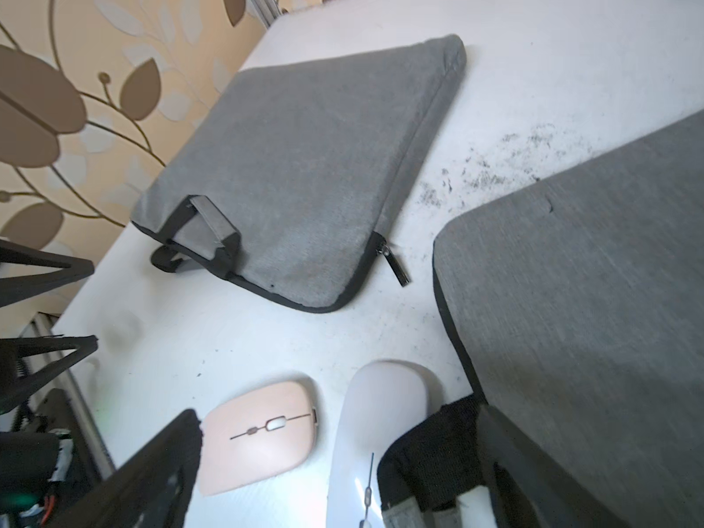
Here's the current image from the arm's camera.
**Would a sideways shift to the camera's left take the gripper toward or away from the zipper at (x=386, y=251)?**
away from

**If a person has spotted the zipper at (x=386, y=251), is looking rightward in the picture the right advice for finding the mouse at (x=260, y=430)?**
no

